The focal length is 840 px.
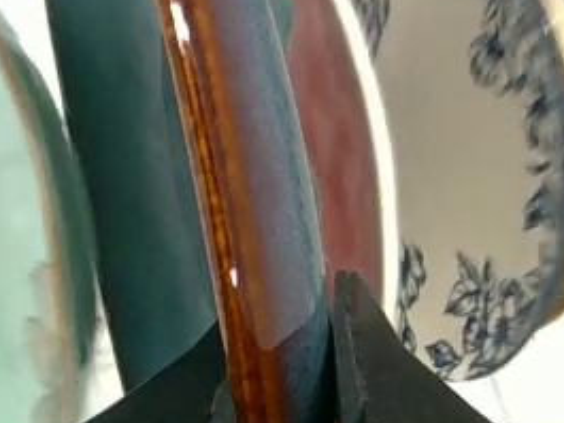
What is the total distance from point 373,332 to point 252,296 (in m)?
0.021

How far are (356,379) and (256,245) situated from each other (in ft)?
0.063

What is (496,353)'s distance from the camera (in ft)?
1.026

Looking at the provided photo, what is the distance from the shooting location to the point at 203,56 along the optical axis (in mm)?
99

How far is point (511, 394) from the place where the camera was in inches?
18.09

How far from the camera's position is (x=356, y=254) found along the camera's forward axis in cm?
23.0

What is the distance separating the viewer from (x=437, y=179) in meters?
0.347

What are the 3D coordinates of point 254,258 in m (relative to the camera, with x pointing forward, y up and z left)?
(0.100, -0.005, 0.003)

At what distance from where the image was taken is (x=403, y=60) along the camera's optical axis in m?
0.351

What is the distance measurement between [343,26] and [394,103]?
12.4cm

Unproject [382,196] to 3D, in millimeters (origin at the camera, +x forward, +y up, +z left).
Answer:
(232, 4, -28)

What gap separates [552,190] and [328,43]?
0.313 ft

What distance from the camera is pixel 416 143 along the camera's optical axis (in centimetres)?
35.5

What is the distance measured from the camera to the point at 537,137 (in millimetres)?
283

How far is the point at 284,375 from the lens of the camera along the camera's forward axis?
0.338ft

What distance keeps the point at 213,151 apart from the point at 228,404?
29 mm

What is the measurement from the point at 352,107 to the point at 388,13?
0.130 metres

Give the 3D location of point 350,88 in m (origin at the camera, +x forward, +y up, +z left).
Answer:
(0.238, 0.035, -0.020)
